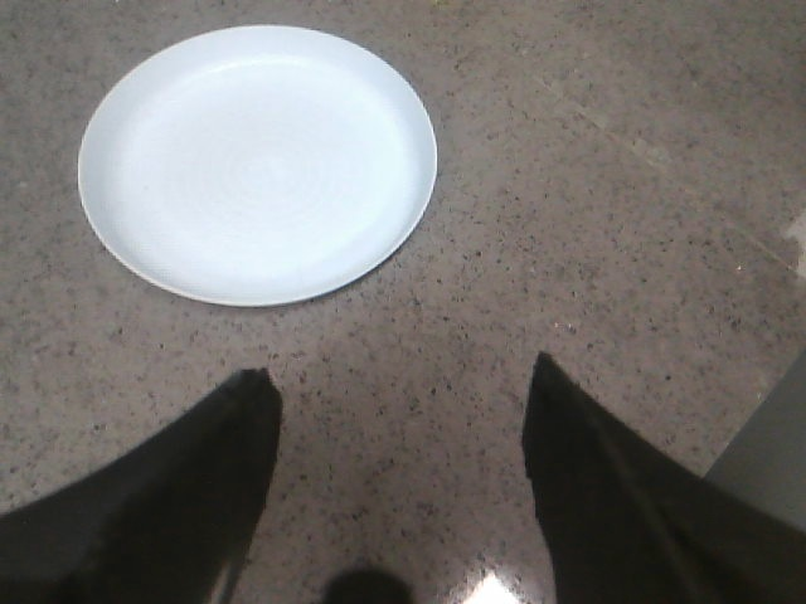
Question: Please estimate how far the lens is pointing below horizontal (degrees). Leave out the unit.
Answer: 65

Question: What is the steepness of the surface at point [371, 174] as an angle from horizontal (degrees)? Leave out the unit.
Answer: 2

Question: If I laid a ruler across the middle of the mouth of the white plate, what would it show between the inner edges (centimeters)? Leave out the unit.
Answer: 17

